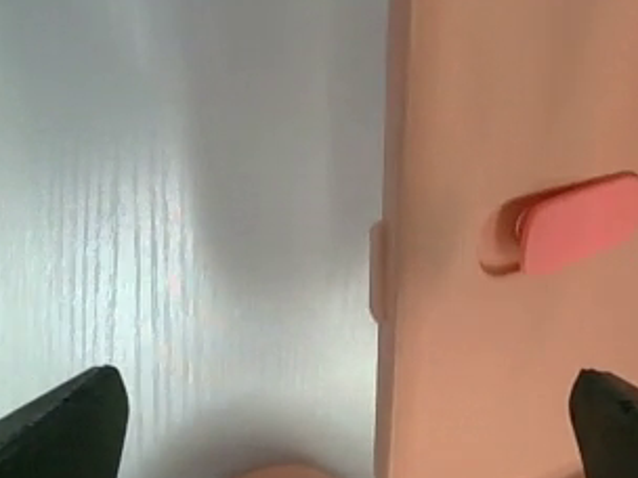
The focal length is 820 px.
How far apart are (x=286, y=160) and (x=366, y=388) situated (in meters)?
0.09

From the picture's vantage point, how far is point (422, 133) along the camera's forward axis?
15.2 cm

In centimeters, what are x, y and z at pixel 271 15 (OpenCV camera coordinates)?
(-1.4, -6.6, 24.7)

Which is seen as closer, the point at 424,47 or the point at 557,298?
the point at 424,47

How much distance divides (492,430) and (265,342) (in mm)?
96

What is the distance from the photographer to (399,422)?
0.19 metres

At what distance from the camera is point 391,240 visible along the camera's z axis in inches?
6.39

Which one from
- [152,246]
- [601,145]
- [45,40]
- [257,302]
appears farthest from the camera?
[257,302]

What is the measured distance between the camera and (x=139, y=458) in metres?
0.27

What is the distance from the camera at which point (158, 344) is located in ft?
0.86

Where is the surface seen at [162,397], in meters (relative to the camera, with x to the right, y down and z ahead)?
(-0.051, 0.052, 0.269)

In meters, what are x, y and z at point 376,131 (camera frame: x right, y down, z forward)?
(0.019, -0.035, 0.272)

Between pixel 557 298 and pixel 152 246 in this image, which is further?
pixel 152 246

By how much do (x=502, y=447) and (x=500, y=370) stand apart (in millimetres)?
28

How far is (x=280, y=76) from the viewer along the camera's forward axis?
0.831 ft

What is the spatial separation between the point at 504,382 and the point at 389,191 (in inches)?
2.71

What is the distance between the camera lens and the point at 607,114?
173mm

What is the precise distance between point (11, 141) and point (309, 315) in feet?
0.36

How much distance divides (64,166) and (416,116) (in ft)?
0.41

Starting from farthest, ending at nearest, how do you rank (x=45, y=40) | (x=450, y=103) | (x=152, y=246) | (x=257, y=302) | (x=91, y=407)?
1. (x=257, y=302)
2. (x=152, y=246)
3. (x=45, y=40)
4. (x=450, y=103)
5. (x=91, y=407)

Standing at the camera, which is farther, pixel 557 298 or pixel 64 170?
pixel 64 170

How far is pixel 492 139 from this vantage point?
162 mm

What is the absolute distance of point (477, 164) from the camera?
163 mm
